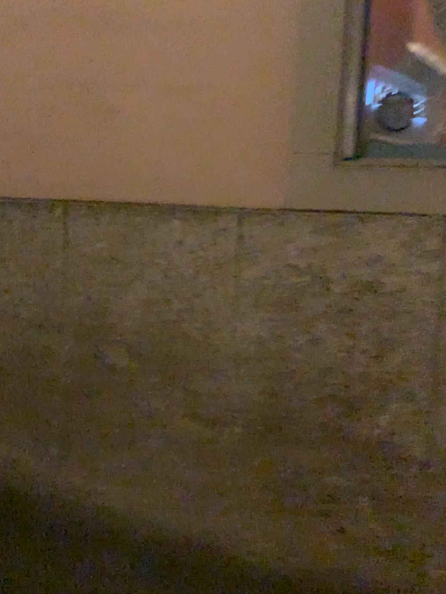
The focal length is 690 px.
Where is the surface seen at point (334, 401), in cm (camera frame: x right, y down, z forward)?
(35, 33, 220)

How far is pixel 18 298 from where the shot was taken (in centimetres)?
241

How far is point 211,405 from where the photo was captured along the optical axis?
2294mm

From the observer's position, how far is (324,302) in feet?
7.14

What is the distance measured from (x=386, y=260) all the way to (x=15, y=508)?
1576 millimetres

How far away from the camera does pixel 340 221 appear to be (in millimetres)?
2148

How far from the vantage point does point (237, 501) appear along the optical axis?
2.31m

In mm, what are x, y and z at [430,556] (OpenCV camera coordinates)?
(639, 798, 2183)

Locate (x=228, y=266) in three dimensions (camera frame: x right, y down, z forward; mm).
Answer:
(17, -99, 2232)

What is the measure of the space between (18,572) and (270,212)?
1411mm

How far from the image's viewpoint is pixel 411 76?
225 cm

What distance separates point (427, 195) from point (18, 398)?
155cm

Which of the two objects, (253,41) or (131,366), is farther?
(131,366)

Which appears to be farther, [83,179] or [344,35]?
[83,179]

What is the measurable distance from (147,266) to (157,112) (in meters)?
0.52

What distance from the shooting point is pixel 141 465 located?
2.37m

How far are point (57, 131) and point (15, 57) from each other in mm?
304

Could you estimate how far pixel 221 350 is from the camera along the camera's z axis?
7.44 ft

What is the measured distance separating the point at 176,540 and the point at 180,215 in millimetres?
1107

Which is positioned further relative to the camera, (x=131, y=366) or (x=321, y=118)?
(x=131, y=366)

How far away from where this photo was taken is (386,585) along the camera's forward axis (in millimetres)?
2218
